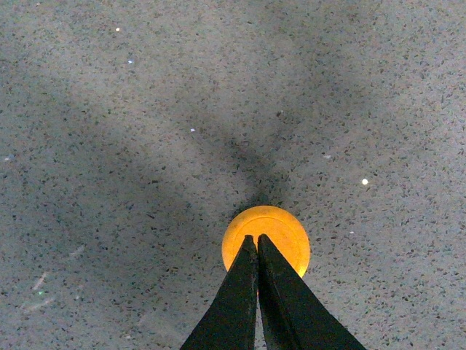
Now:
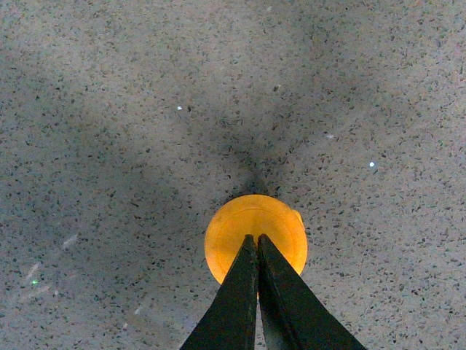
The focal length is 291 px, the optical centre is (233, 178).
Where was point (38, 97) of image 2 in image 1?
[65, 119]
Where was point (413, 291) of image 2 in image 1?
[403, 297]
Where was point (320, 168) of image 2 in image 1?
[318, 185]
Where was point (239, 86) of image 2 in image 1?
[246, 111]
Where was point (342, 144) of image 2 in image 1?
[338, 163]
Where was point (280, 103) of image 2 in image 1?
[283, 126]
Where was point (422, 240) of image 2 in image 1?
[411, 250]
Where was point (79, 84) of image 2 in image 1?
[103, 108]
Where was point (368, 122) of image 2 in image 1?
[361, 144]
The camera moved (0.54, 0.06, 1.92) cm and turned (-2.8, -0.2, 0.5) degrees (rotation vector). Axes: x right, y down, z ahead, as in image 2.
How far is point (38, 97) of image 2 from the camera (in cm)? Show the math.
In image 1: (65, 119)
Lens distortion: small
Corrected for the turn = (65, 119) rotated by (2.8, 0.2, -0.5) degrees = (64, 106)
Shift in x = 64 - 38 = 26 px
Pixels from centre = 64 - 233 = -169 px
Depth = (focal length × move right - pixels from centre × move ahead) / shift = (291 × 0.54 - (-169) × 1.92) / 26 = (157.14 - (-324.48)) / 26 = 481.62 / 26 = 18.5 cm
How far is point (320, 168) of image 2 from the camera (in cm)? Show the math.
In image 1: (318, 185)
Lens distortion: small
Corrected for the turn = (318, 185) rotated by (2.8, 0.2, -0.5) degrees = (319, 170)
Shift in y = 170 - 168 = 2 px, too small to triangulate
Depth by eye ≈ 16.9 cm
